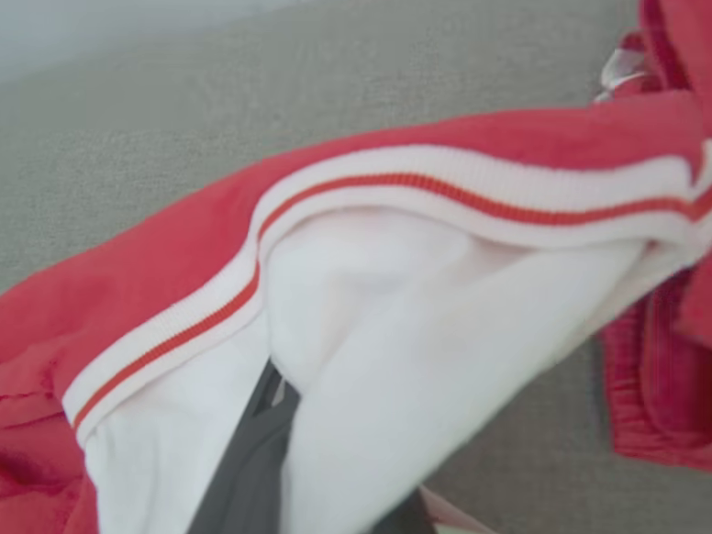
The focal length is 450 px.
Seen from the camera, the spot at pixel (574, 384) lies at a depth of 15.4 cm.
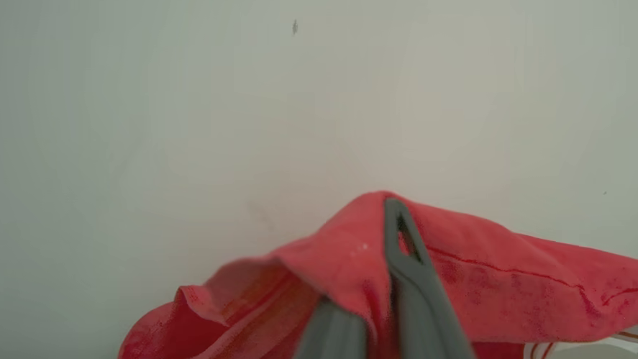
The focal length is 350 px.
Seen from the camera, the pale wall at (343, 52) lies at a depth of 24.6 cm.
